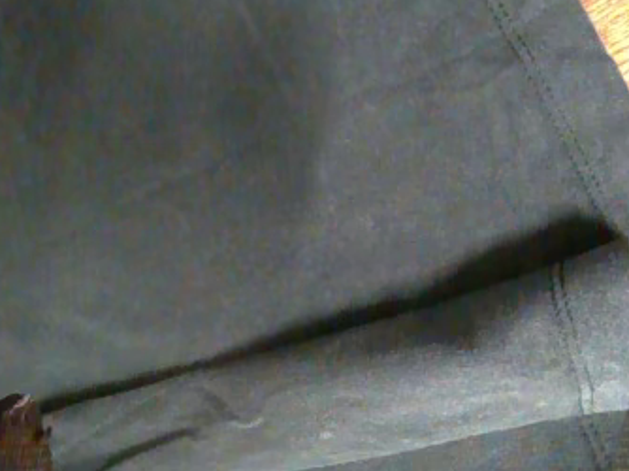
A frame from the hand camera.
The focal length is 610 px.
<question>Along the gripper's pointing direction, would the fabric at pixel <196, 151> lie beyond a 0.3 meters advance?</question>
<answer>No.</answer>
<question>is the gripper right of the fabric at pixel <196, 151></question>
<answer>Yes.</answer>
